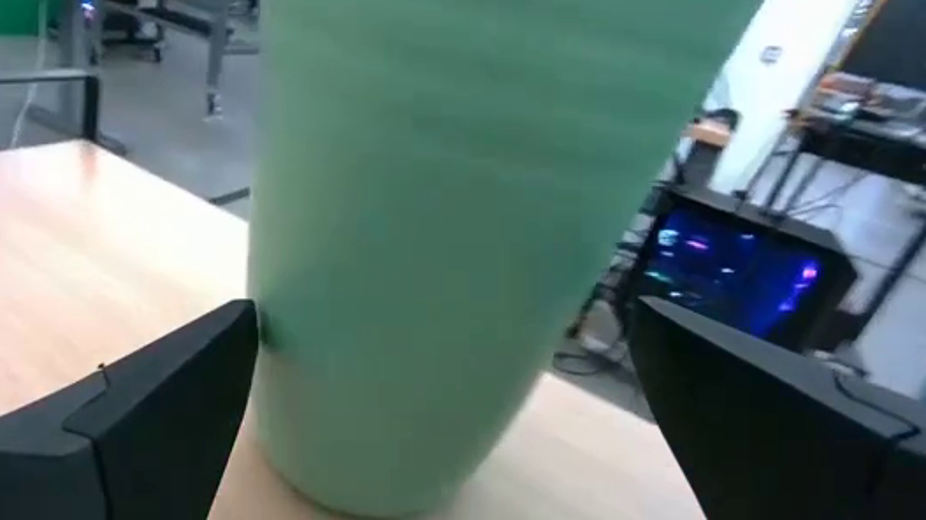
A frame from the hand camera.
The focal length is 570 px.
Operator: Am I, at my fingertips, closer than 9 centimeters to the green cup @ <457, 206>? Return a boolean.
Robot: true
